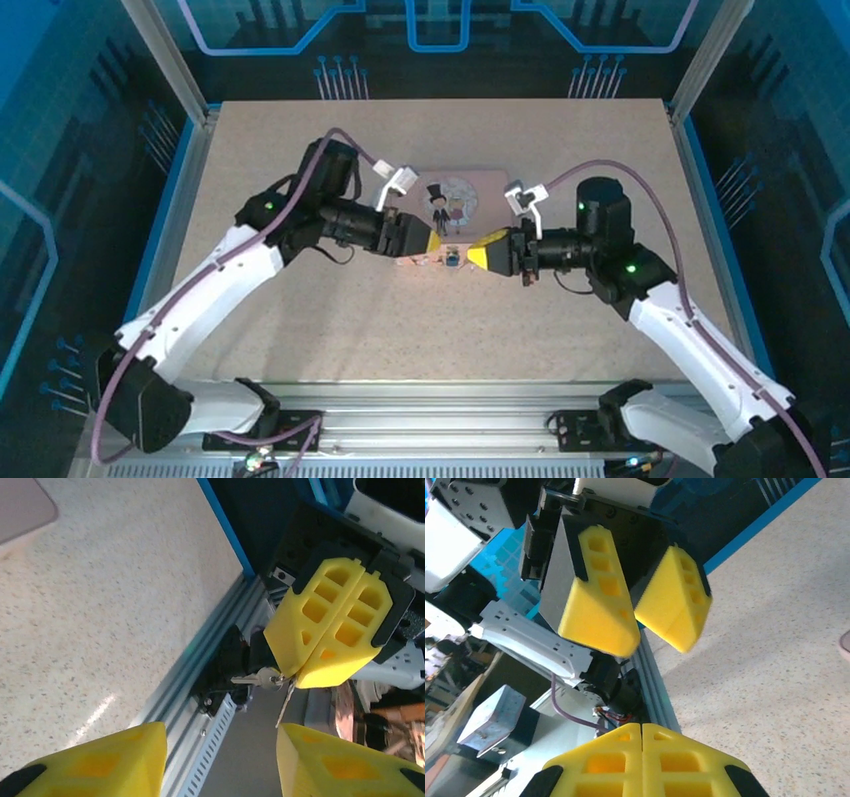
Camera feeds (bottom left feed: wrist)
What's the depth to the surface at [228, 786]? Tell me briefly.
The estimated depth of the surface at [228, 786] from the camera is 51 cm.
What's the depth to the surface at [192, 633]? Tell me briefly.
The estimated depth of the surface at [192, 633] from the camera is 51 cm.
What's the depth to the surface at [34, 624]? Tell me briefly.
The estimated depth of the surface at [34, 624] from the camera is 31 cm.
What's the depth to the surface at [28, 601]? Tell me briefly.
The estimated depth of the surface at [28, 601] from the camera is 31 cm.
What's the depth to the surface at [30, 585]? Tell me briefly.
The estimated depth of the surface at [30, 585] from the camera is 31 cm.
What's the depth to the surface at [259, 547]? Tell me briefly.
The estimated depth of the surface at [259, 547] from the camera is 71 cm.
